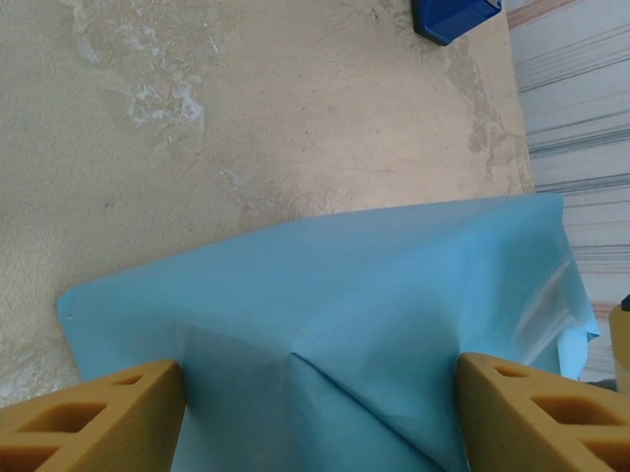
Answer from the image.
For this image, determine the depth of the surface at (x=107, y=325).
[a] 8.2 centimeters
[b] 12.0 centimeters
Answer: b
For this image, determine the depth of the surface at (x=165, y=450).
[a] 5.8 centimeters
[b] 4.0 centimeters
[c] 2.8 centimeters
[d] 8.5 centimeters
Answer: d
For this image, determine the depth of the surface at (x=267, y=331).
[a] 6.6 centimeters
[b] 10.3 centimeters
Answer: a
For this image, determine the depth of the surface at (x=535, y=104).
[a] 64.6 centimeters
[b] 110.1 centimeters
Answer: a
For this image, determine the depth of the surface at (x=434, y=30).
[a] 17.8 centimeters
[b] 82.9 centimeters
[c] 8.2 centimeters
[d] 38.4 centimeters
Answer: d
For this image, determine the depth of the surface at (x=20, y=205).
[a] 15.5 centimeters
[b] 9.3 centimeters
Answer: a
